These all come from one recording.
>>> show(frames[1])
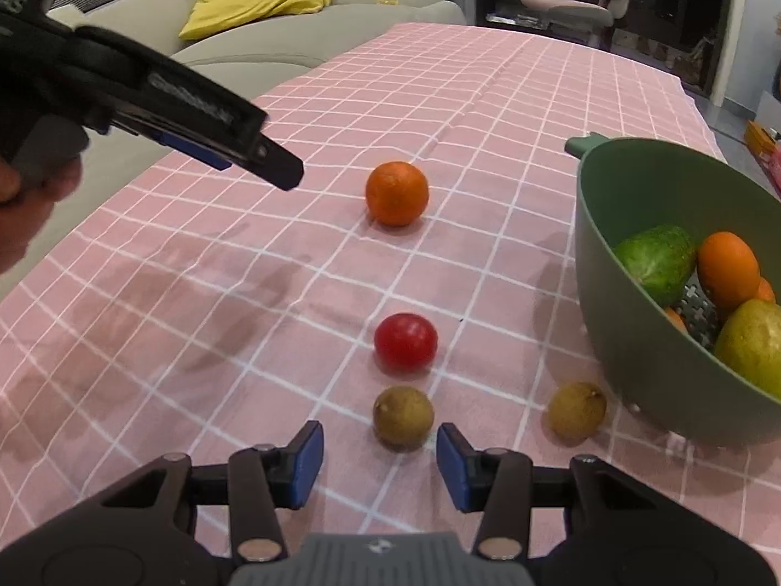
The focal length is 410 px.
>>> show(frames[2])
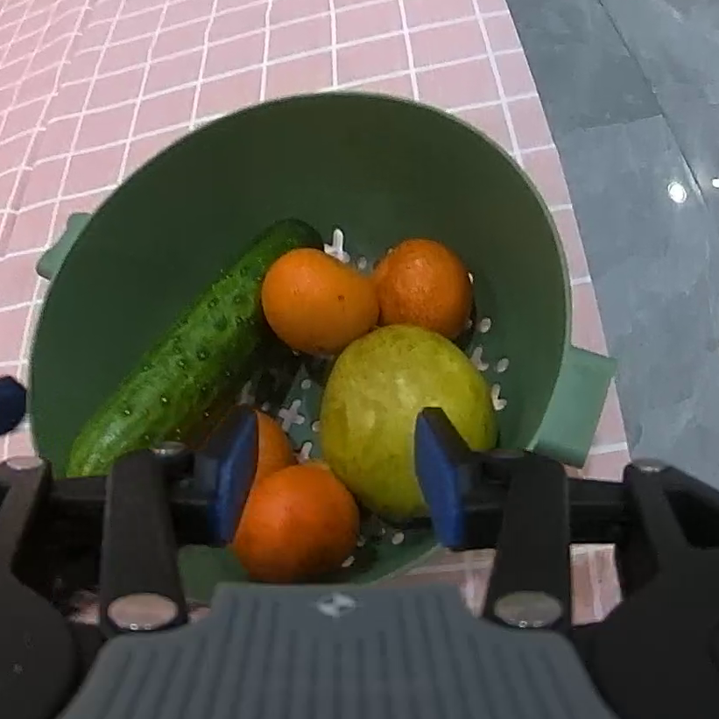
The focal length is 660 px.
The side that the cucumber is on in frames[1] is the right.
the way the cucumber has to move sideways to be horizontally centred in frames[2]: right.
